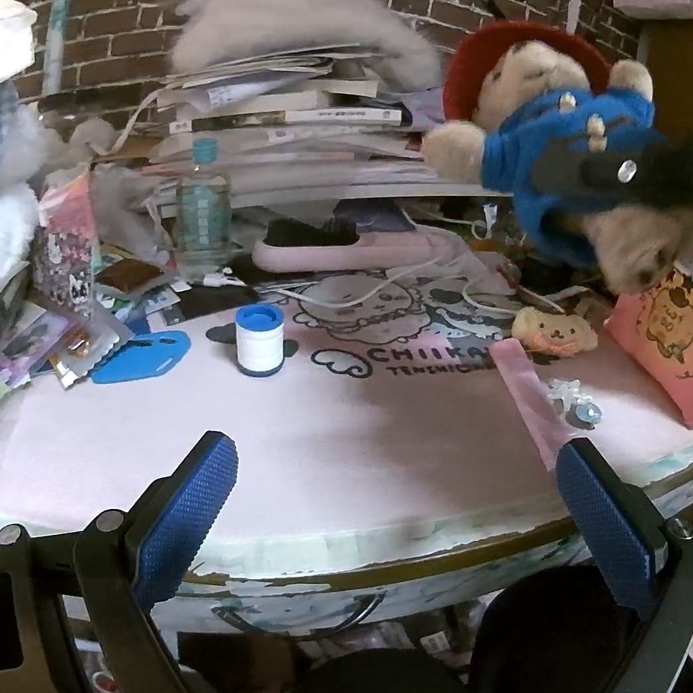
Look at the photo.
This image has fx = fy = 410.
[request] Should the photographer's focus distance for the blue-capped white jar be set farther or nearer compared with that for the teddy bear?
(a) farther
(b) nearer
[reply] a
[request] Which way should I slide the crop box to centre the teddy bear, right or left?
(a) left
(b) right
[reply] b
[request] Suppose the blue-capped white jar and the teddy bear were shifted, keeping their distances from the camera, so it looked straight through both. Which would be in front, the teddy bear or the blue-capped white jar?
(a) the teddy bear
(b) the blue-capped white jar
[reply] a
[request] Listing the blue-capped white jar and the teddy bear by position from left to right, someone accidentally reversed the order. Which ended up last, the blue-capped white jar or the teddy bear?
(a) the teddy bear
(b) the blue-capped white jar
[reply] b
